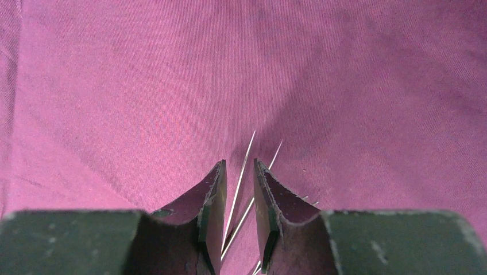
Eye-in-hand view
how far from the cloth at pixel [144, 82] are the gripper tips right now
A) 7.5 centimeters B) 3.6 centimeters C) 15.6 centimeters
A) 7.5 centimeters
